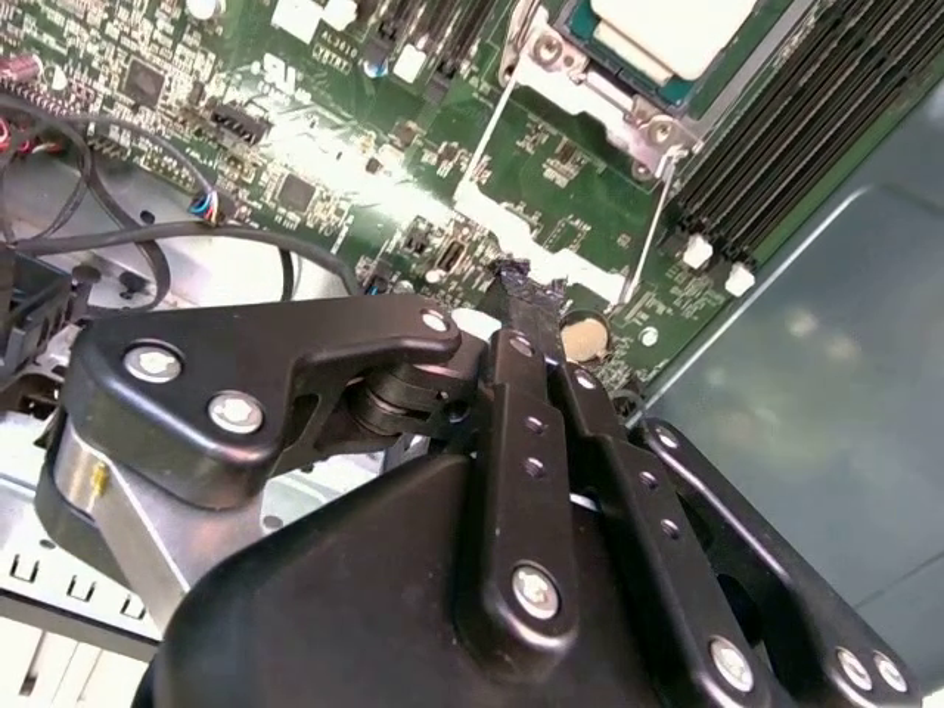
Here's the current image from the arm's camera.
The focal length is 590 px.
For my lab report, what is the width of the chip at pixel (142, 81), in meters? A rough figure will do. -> 0.01 m or so.
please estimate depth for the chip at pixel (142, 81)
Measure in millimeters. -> That's 192 mm.
